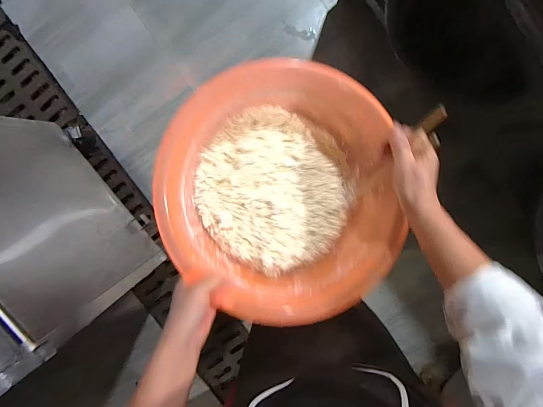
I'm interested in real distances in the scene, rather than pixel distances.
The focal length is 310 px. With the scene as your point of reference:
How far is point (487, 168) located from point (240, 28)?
991 mm

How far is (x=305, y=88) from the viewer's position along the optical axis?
472 millimetres

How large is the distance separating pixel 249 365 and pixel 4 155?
79.8cm

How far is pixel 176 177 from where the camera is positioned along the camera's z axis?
45.8cm

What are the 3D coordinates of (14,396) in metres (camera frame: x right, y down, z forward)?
(-1.212, 0.907, 1.512)

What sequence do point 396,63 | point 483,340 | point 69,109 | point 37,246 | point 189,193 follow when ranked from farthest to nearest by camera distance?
point 69,109 → point 396,63 → point 37,246 → point 189,193 → point 483,340

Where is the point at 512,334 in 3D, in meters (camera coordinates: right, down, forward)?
(0.243, 0.131, 0.307)

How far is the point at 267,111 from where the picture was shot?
52.1cm

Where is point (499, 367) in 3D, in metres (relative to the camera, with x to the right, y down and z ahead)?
(0.224, 0.160, 0.301)

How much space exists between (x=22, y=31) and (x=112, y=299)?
42.27 inches

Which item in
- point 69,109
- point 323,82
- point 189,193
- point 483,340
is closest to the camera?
point 483,340

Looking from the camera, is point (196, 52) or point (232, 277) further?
point (196, 52)

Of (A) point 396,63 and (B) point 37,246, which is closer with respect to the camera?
(B) point 37,246

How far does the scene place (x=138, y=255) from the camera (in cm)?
102.8

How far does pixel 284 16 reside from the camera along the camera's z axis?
109.2 centimetres

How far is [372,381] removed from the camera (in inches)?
20.66

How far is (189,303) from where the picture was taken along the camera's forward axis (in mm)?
410

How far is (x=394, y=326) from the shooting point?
48.08 inches

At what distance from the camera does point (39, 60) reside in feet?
3.85

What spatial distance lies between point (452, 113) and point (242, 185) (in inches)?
37.00

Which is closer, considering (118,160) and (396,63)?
(396,63)

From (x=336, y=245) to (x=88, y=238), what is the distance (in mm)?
726

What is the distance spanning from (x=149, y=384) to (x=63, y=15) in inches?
52.69
